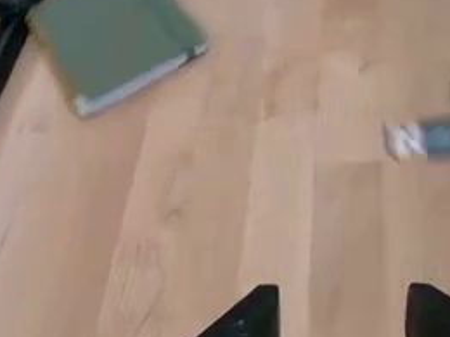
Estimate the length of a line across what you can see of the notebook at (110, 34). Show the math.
Physical size ≈ 12.5 cm
Endpoints: (55, 65), (173, 0)
Apparent size = √((173 - 55)² + (65 - 0)²) = 135 px
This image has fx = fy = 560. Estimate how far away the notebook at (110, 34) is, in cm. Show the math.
Distance from the camera = focal length · physical size / apparent size = 560 · 12.5 / 135 = 51.9 cm
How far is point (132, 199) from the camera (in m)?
0.422
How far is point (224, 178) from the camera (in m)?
0.414
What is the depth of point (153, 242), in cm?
39.7
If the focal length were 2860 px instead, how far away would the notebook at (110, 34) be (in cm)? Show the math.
Distance from the camera = focal length · physical size / apparent size = 2860 · 12.5 / 135 = 264.8 cm
